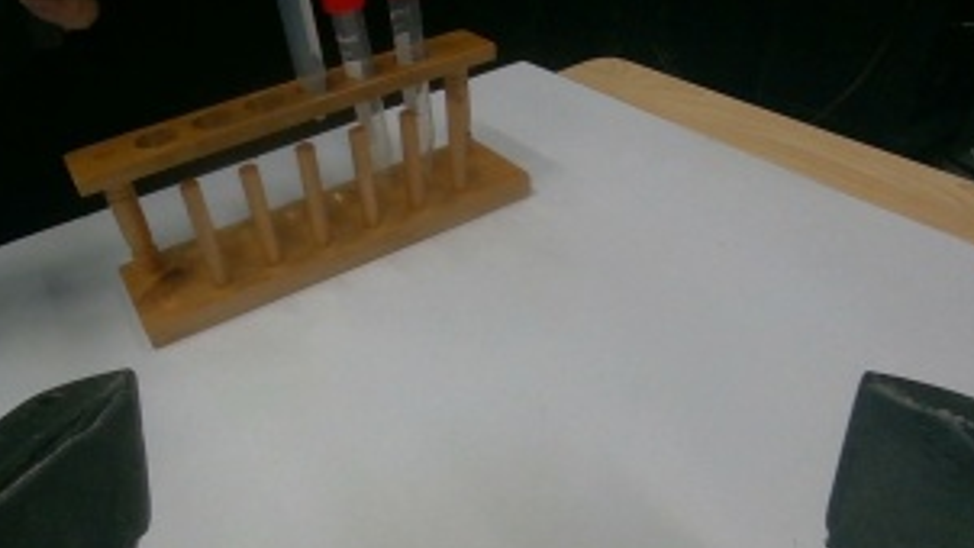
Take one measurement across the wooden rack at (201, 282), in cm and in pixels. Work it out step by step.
Real size ≈ 21.0 cm
Edges: (130, 243), (470, 103)
Apparent size = √((470 − 130)² + (243 − 103)²) = 368 px
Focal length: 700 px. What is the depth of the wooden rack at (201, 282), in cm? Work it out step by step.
Distance from the camera = focal length × real size / apparent size = 700 × 21.0 / 368 = 39.9 cm
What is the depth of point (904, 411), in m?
0.074
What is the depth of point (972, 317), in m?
0.316
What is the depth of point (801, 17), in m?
1.296
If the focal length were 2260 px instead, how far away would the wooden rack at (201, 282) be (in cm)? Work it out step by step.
Distance from the camera = focal length × real size / apparent size = 2260 × 21.0 / 368 = 129.0 cm
